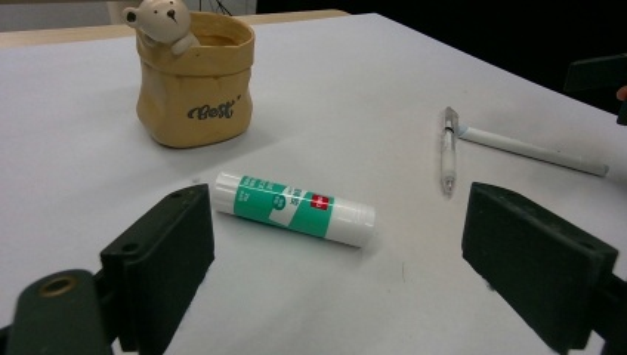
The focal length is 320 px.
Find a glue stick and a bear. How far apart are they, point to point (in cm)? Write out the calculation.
Glue stick: pixel (327, 218), depth ≈ 18.5 cm
Bear: pixel (161, 18), depth ≈ 17.4 cm
Difference in the image plane ≈ 14.3 cm
Depth difference = 18.5 - 17.4 = 1.1 cm
Straight-line distance = √(difference in the image plane² + depth difference²) = √(14.3² + 1.1²) = 14.3 cm
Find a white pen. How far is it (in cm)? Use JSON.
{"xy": [450, 135], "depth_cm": 32.4}
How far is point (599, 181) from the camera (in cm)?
31.2
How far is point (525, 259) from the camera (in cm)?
7.5
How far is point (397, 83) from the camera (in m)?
0.403
